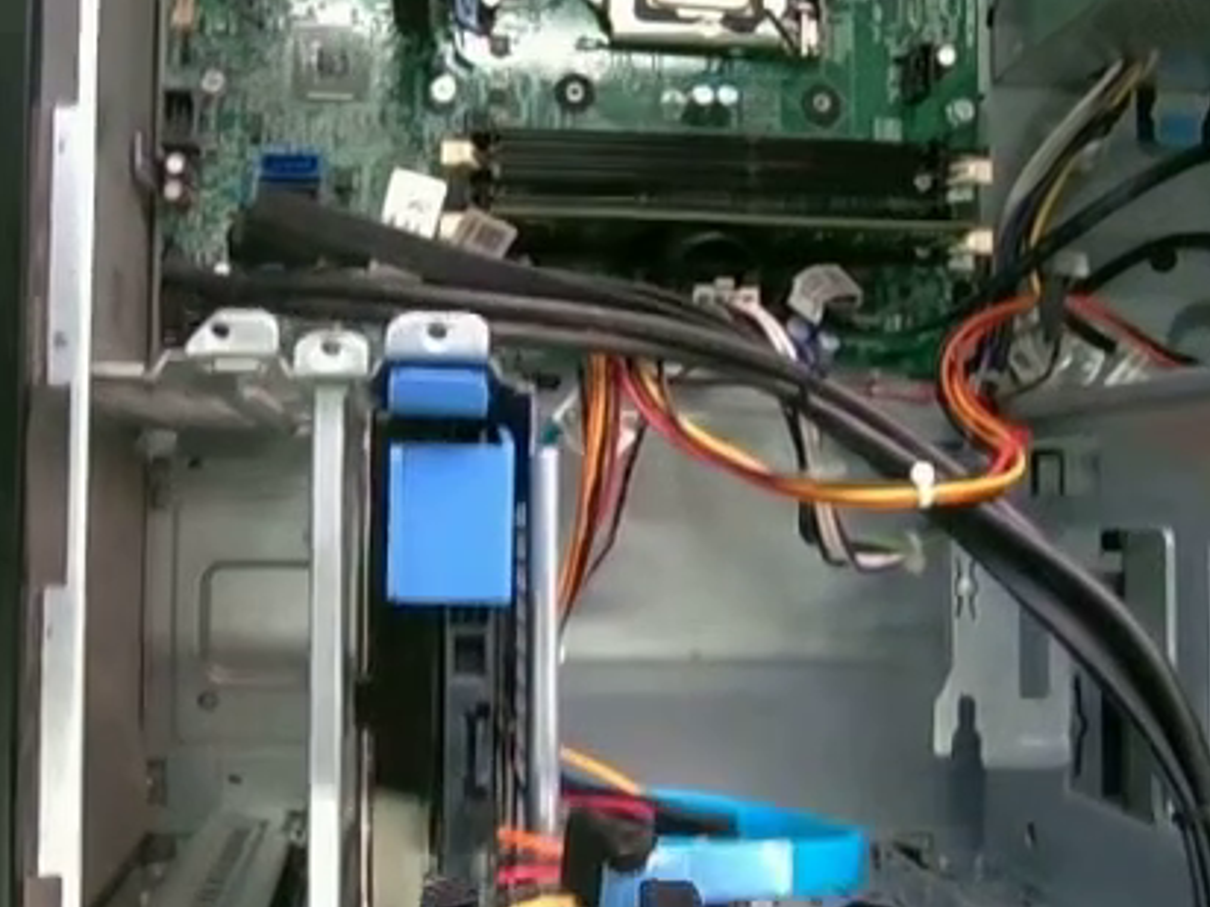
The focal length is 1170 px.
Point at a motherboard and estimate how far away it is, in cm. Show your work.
Location: (632, 13)
Opposite edges: (162, 29), (976, 29)
Size in pixels = 976 - 162 = 814 px
Physical size ~ 24.4 cm
Depth = focal length * physical size / size in pixels = 1170 * 24.4 / 814 = 35.1 cm
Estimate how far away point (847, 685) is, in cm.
35.9
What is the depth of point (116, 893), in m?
0.28
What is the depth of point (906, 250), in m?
0.34
